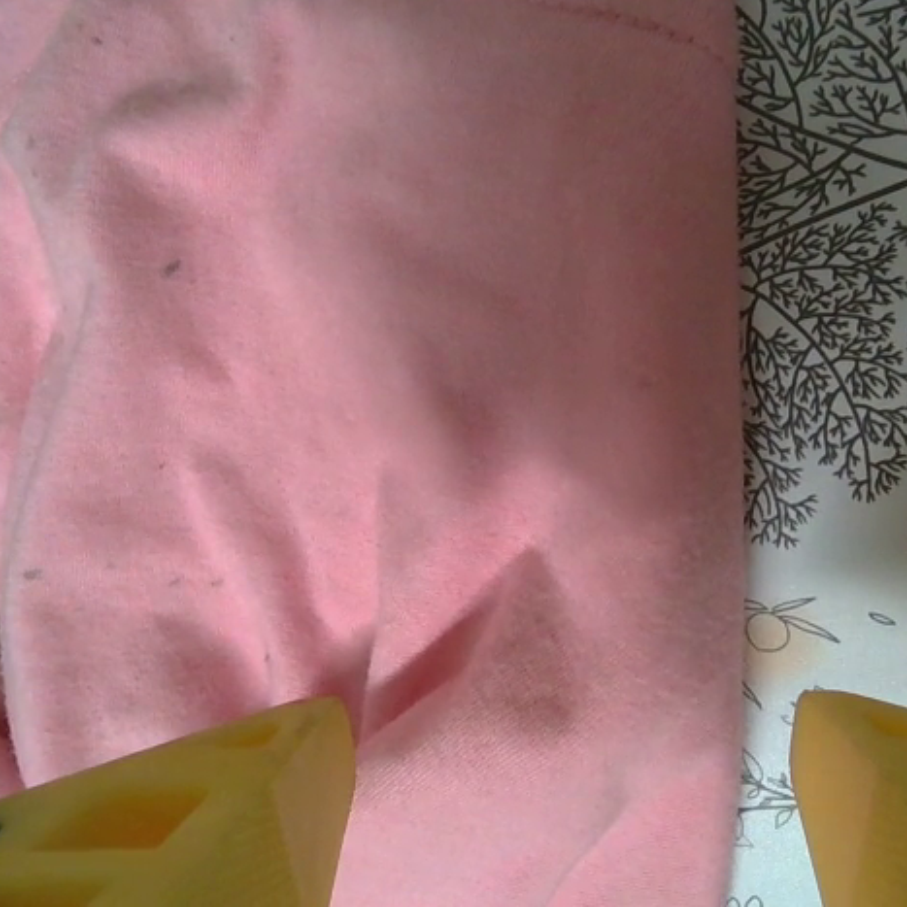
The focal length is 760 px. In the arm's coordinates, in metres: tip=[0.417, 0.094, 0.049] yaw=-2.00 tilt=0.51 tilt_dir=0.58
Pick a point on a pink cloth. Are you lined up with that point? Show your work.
Pink cloth: at (338, 290)
Going straight down, the gripper lands at: (641, 646)
Offset right in the image ≈ -0.054 m
Offset up in the image ≈ 0.055 m
Image right, in the arm's axes = (cos(yaw), sin(yaw)) = (cos(-2.00), sin(-2.00)) = (-0.416, -0.909)
Image up, in the arm's axes = (-sin(yaw), cos(yaw)) = (0.909, -0.416)
Move = offset right × image right + offset up × image up = -0.054 × (-0.416, -0.909) + 0.055 × (0.909, -0.416) = (0.072, 0.026) m
Goal = tip + move = (0.417, 0.094) + (0.072, 0.026) = (0.489, 0.120) m
Length of the move = √(0.072² + 0.026²) = 0.077 m
Lined up (within 0.02 m)? 0.077 ≥ 0.02, so no
